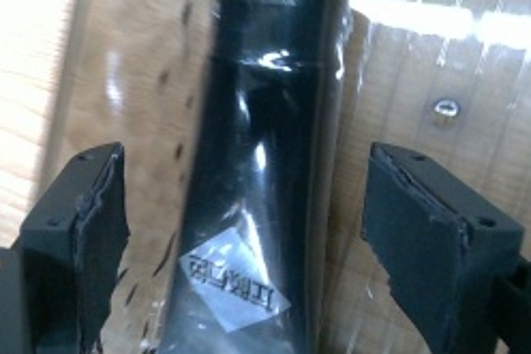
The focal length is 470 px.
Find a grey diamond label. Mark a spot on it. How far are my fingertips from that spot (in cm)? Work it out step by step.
Where the fingertips would meet: at (241, 177), depth ≈ 11.2 cm
Grey diamond label: at (223, 267), depth ≈ 14.1 cm
Ahead = object depth - fingertip depth = 14.1 - 11.2 = 2.9 cm
Right of the fingertips ≈ -0.3 cm
Down from the fingertips ≈ 2.9 cm
Straight-line distance = sqrt(ahead^2 + right^2 + down^2) = sqrt(2.9^2 + (-0.3)^2 + 2.9^2) = 4.1 cm
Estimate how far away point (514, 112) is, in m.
0.13
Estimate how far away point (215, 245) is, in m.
0.14
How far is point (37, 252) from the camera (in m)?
0.07
